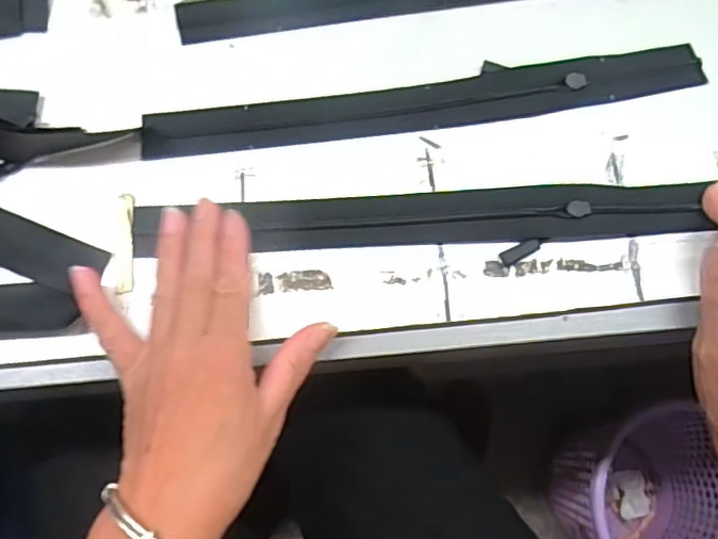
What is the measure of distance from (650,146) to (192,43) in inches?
11.53

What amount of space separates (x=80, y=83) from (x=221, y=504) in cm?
26.2

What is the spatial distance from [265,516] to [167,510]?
19.5cm

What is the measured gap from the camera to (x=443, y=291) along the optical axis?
1.153 ft

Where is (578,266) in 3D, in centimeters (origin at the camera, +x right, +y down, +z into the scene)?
(12.9, -0.2, 36.2)

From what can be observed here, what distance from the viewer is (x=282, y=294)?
1.122ft

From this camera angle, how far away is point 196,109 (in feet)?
1.19

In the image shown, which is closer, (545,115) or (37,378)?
(37,378)

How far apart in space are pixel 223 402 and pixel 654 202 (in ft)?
0.90

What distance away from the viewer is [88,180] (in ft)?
1.14

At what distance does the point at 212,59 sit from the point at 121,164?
0.289 ft

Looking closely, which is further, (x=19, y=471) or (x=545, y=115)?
(x=19, y=471)

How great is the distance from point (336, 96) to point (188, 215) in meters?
0.12

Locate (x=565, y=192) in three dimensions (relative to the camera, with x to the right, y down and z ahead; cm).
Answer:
(12.4, -4.7, 36.9)

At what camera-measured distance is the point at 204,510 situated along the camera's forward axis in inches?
10.84

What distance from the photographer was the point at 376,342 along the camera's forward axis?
351 mm

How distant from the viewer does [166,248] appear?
327mm

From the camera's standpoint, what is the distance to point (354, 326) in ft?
1.12

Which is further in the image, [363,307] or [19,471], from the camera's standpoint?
[19,471]

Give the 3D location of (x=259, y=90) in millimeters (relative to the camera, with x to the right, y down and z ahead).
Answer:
(-62, -112, 369)

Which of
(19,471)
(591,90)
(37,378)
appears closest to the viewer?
(37,378)

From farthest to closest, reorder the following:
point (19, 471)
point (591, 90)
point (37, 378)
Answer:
1. point (19, 471)
2. point (591, 90)
3. point (37, 378)

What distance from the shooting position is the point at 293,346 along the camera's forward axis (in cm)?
32.2
